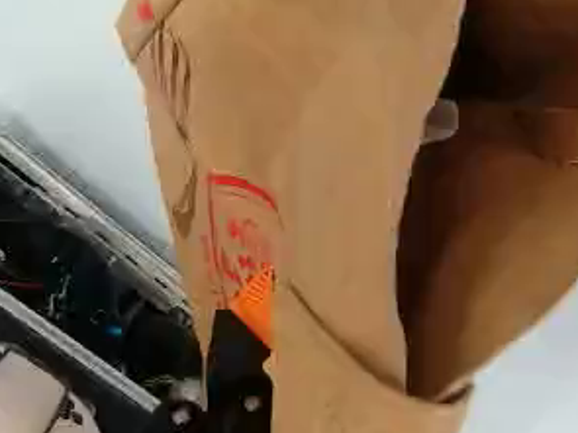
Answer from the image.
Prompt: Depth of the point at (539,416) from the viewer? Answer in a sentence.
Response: It's about 847 millimeters away.

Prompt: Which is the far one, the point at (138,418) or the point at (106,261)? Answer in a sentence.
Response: The farther one is the point at (106,261).

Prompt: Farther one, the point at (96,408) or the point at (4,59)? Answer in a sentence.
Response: The more distant is the point at (4,59).

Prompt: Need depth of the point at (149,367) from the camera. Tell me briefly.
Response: Approximately 609 millimeters.

